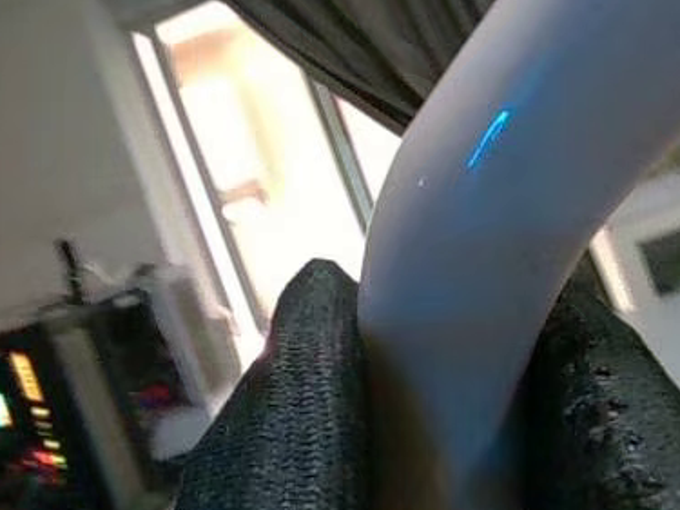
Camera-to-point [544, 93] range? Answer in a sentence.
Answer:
The camera sees point [544, 93] at a depth of 6.3 centimeters.
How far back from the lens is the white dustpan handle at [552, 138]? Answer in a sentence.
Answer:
The photo places the white dustpan handle at [552, 138] at a depth of 6.5 centimeters.
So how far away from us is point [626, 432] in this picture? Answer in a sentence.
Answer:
The camera depth at point [626, 432] is 5.9 centimeters.
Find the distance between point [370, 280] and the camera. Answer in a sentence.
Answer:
The depth of point [370, 280] is 7.6 centimeters.
